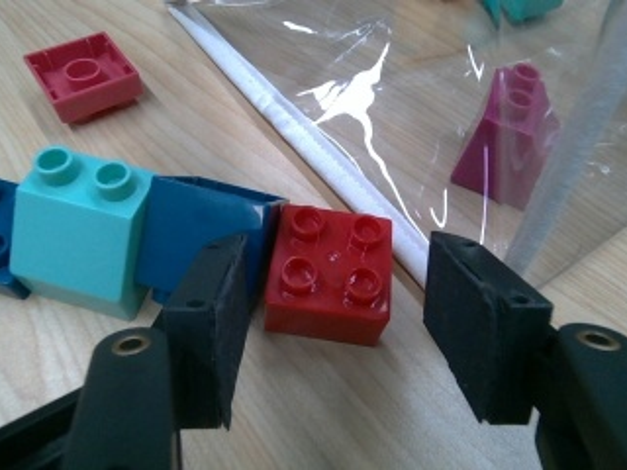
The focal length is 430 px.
Operator: Edge to edge, how wide is the red brick at [332, 271]? Use inches. Just the number.
Robot: 1.2
Operator: Depth to the blue brick at [183, 230], please. Use inches. Just the number.
Robot: 4.3
